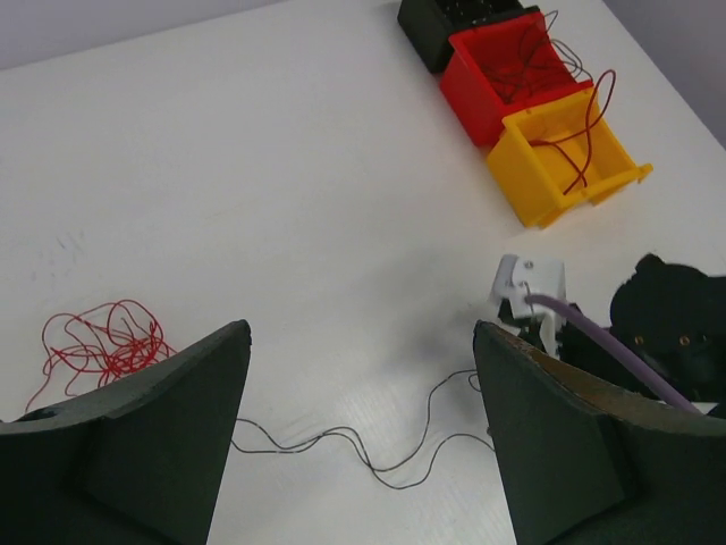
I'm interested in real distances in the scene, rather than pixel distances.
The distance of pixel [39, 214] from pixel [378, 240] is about 13.5 in.
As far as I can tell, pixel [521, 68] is 23.5 in from the camera.
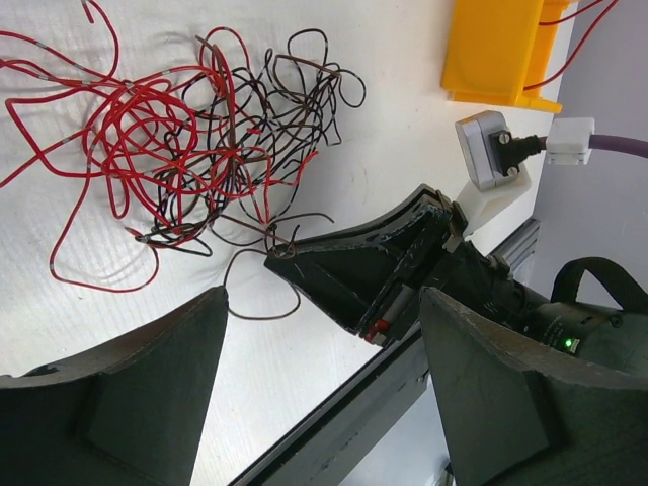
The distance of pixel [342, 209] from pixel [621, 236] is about 25.0 in.
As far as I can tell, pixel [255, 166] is 10.3 in from the camera.
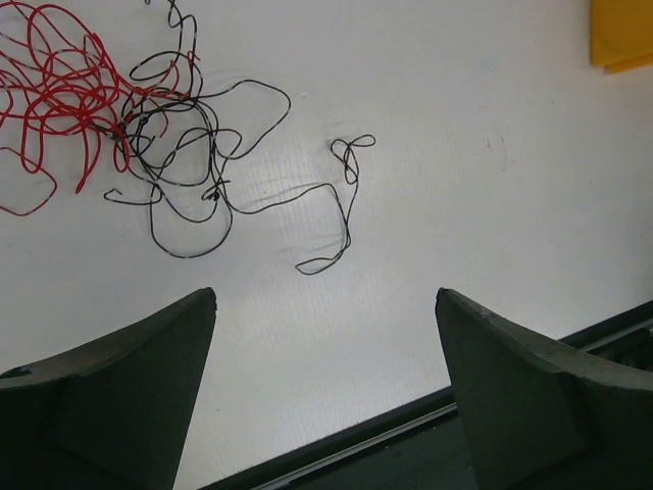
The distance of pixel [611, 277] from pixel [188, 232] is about 18.4 in.
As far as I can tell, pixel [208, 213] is 12.2 in from the camera.
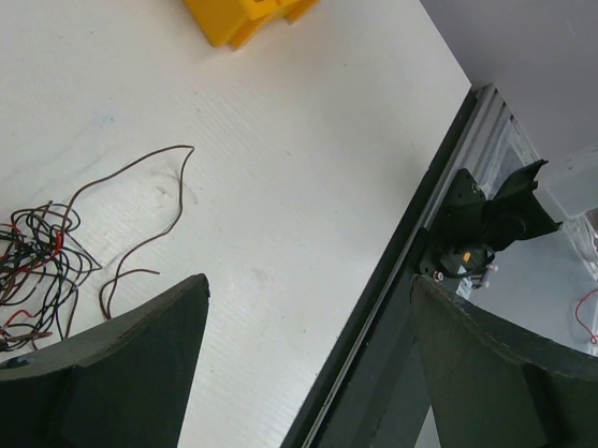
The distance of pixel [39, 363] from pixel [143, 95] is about 13.0 in.
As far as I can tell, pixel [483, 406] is 3.3 in from the camera.
